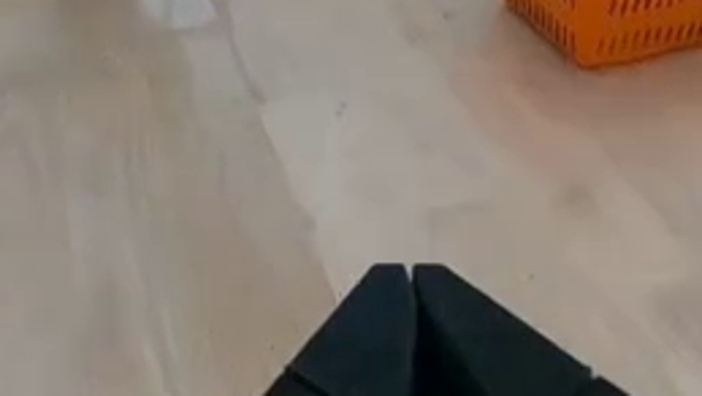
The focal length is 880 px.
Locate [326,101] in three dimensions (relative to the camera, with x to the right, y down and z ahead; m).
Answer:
(-0.013, -0.048, 0.430)

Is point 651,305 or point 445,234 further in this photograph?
point 445,234

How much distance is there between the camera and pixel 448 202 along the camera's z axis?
37.1 centimetres

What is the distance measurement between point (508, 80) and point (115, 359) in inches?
9.67

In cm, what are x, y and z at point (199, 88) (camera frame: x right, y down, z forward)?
(-7.7, -5.6, 43.8)

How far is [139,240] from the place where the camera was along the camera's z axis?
35.0 cm

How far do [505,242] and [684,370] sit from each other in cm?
8.2

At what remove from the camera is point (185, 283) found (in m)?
0.331

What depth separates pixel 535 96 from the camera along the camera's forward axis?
1.432 ft

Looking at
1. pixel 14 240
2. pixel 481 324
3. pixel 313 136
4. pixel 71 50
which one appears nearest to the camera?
pixel 481 324

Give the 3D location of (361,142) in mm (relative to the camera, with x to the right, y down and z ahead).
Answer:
(4, -26, 404)

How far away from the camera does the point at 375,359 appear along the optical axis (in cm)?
7.8

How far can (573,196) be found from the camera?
0.375m

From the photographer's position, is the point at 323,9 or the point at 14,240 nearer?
the point at 14,240

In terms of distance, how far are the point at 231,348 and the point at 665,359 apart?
0.148 meters

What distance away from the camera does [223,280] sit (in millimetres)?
333

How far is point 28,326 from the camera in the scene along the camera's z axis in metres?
0.312

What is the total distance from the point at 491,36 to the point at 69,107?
0.228 meters

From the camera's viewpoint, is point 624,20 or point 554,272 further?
point 624,20

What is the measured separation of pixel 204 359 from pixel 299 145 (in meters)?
0.129

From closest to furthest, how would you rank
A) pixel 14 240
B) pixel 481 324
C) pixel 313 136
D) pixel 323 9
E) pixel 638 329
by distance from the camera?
1. pixel 481 324
2. pixel 638 329
3. pixel 14 240
4. pixel 313 136
5. pixel 323 9

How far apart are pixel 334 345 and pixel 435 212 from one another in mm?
287

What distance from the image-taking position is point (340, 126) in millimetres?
414
